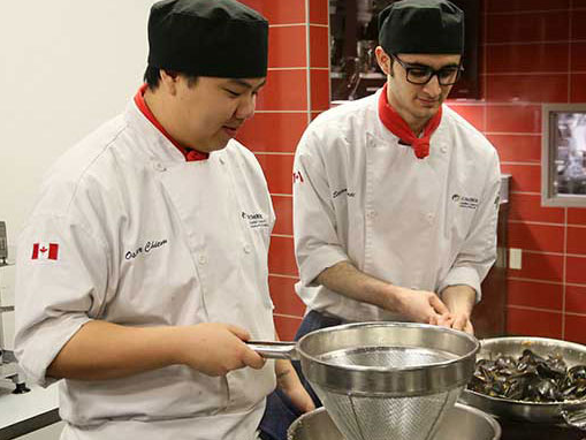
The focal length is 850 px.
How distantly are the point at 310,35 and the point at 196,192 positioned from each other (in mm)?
2343

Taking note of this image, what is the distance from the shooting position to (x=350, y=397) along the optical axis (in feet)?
4.37

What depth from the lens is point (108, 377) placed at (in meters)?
1.47

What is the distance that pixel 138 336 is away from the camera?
145 cm

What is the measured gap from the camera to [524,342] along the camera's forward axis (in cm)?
208

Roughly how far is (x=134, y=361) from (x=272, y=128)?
2.61m

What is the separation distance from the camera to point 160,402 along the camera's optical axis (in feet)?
5.08

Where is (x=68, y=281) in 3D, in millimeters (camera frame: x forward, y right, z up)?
(1443, -381, -105)

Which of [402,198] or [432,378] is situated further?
[402,198]

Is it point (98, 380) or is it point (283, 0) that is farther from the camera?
point (283, 0)

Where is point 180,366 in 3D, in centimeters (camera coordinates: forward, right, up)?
(156, -21, -27)

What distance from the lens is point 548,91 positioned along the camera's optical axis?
5.01 meters

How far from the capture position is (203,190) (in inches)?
64.5

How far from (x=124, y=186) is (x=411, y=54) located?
987 millimetres

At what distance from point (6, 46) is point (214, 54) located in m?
1.87

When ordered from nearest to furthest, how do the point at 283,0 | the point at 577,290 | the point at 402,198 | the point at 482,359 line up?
the point at 482,359 → the point at 402,198 → the point at 283,0 → the point at 577,290

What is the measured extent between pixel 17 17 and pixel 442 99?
66.7 inches

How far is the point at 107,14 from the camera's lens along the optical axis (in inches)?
139

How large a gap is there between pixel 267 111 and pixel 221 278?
242cm

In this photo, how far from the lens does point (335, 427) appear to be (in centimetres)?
167

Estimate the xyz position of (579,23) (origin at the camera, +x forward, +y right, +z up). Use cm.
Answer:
(488, 164, 112)

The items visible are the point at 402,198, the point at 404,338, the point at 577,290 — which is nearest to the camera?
the point at 404,338

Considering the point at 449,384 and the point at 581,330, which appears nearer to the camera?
the point at 449,384
